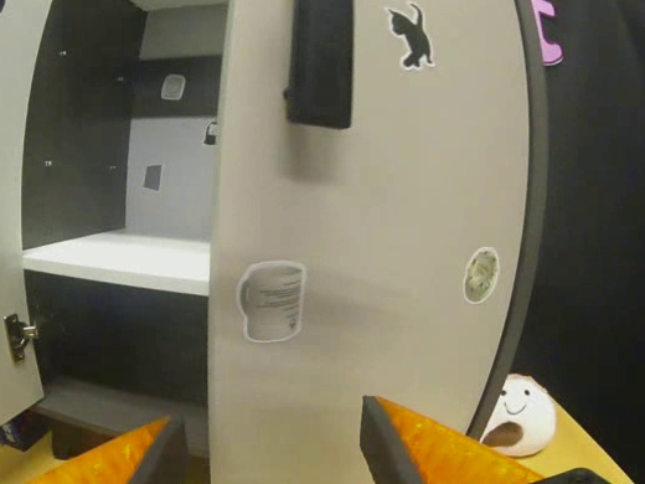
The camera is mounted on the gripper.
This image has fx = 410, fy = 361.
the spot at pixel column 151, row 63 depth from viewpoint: 58.8 centimetres
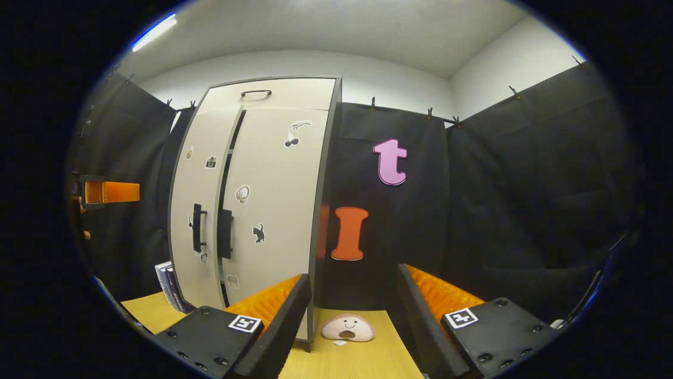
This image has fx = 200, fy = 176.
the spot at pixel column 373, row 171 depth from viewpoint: 101.7 centimetres
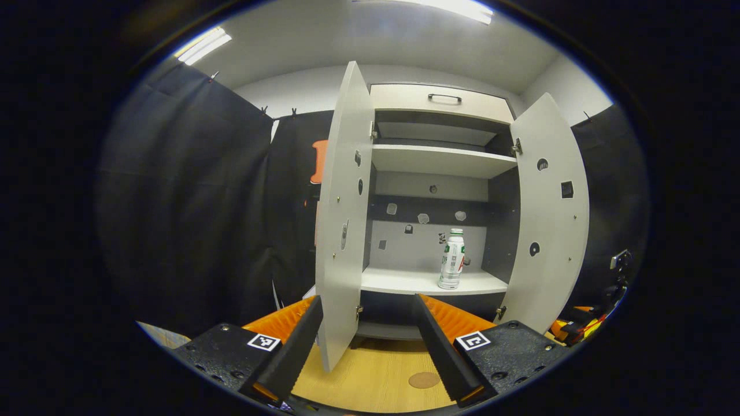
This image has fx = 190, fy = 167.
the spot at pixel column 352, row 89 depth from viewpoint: 29.9 centimetres
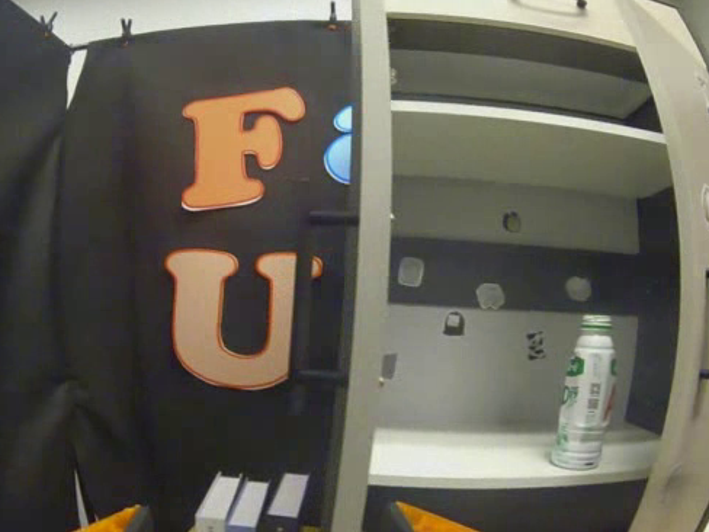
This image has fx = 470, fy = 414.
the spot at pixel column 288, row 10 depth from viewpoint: 110.0 centimetres
